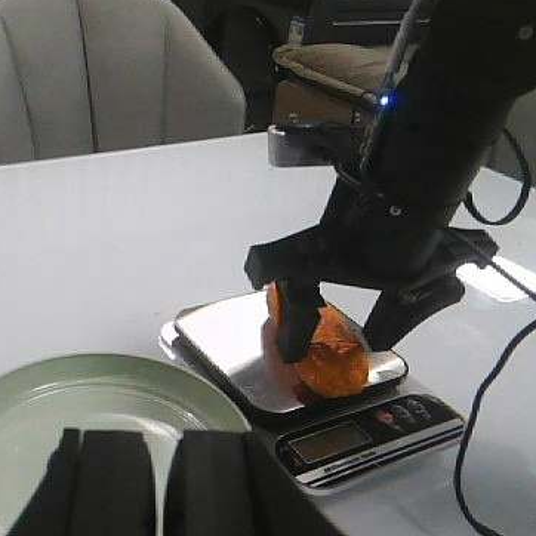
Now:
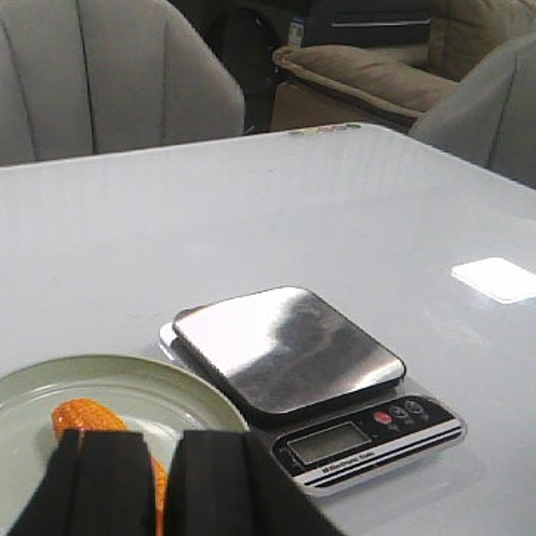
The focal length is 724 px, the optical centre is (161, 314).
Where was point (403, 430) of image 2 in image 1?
[405, 429]
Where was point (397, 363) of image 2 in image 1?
[399, 362]
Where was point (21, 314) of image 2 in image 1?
[21, 313]
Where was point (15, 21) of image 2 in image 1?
[15, 19]
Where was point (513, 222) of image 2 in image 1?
[514, 221]
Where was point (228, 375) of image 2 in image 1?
[229, 374]
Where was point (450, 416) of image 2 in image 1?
[452, 415]
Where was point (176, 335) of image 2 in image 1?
[178, 334]
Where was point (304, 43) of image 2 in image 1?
[304, 42]
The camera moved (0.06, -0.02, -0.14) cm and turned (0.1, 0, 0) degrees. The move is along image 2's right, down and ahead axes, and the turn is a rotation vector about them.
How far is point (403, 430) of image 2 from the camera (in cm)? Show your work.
Same point in image 1: (405, 429)
Lens distortion: small
With the camera's turn undone = (405, 429) rotated by (-0.1, 0, 0) degrees = (405, 430)
Shift in x = 405 - 403 = 2 px, too small to triangulate
Depth ~ 49.4 cm
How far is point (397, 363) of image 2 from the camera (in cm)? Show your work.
Same point in image 1: (399, 362)
Lens distortion: small
With the camera's turn undone = (399, 362) rotated by (-0.1, 0, 0) degrees = (399, 363)
Shift in x = 399 - 397 = 2 px, too small to triangulate
Depth ~ 54.0 cm
